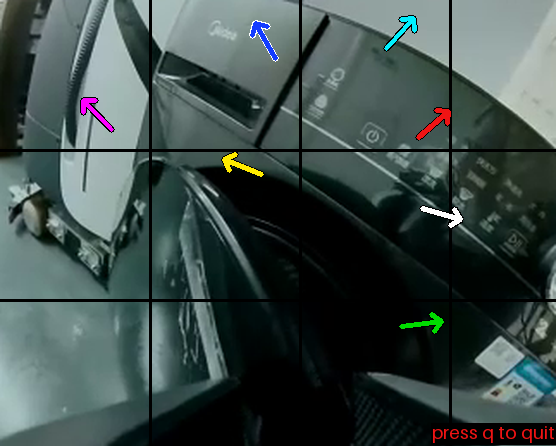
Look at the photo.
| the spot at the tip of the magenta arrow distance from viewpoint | 518 mm. |
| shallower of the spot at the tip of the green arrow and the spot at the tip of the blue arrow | The spot at the tip of the green arrow. |
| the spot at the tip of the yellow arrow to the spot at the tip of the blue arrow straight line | 132 mm. |
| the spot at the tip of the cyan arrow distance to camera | 160 mm. |
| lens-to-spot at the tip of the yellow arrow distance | 253 mm. |
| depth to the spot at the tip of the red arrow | 158 mm. |
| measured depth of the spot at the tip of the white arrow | 166 mm. |
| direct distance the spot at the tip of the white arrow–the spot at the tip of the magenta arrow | 747 mm. |
